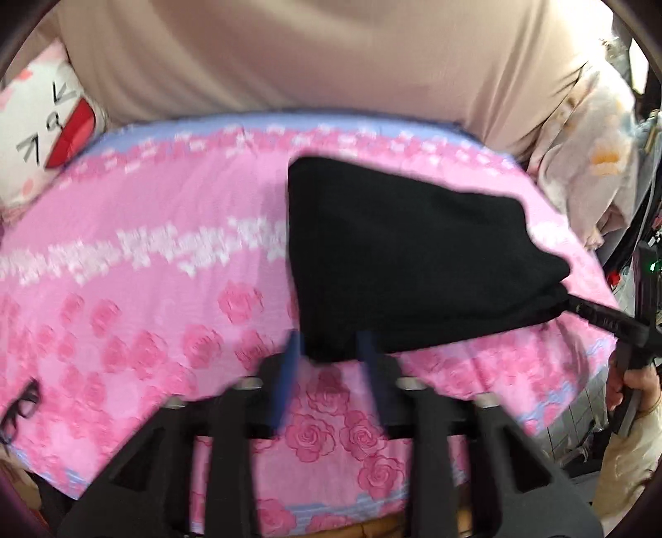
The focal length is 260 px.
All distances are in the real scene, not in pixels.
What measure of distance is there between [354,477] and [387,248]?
0.166 meters

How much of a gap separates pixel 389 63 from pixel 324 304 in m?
0.506

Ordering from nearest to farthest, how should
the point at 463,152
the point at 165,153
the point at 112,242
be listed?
the point at 112,242
the point at 165,153
the point at 463,152

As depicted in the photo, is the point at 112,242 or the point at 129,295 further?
the point at 112,242

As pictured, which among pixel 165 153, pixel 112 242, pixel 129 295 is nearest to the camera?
pixel 129 295

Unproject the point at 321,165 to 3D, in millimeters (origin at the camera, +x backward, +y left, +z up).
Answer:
(-229, 9, 101)

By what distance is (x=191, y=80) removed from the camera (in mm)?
360

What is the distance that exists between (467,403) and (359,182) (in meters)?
0.202

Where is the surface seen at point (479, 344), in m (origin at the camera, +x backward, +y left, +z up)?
(-0.191, -0.133, -0.065)

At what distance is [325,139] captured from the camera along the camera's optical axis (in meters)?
0.434

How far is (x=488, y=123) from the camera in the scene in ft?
1.716

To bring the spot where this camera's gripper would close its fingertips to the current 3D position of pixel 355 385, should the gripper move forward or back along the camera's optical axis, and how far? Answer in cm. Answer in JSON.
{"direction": "forward", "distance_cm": 3.3}

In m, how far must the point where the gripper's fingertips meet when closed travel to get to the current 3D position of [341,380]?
0.055

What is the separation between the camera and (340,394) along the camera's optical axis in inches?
6.29

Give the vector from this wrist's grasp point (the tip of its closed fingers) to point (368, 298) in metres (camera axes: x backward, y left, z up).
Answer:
(-0.036, -0.026, 0.016)

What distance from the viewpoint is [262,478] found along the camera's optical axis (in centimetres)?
11.3

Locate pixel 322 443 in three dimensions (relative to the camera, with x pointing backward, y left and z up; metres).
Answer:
(-0.137, 0.005, -0.113)

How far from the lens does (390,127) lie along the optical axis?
0.528 meters

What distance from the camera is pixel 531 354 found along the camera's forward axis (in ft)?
0.615

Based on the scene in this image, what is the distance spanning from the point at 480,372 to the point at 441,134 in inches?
24.45

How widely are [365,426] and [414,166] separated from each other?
415 mm

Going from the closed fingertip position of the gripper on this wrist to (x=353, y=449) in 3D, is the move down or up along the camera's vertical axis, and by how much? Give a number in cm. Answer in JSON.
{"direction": "down", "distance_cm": 8.2}

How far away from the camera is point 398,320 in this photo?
0.167 metres

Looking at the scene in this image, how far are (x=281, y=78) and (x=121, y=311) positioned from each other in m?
0.496

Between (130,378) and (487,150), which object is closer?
(130,378)

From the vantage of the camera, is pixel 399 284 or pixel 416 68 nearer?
pixel 399 284

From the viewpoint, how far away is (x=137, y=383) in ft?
0.450
